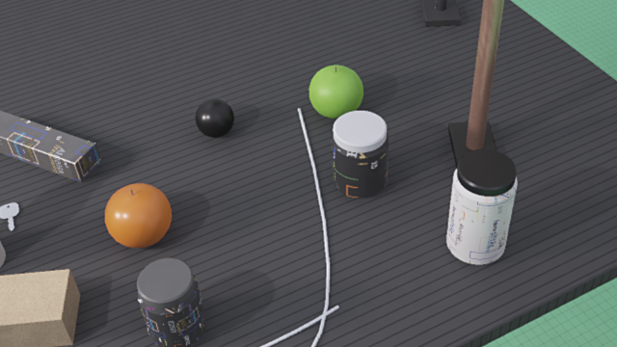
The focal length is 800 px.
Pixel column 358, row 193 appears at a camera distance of 1072 mm.
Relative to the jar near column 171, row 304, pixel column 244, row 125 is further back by 334 mm.
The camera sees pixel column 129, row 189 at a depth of 1012 mm.
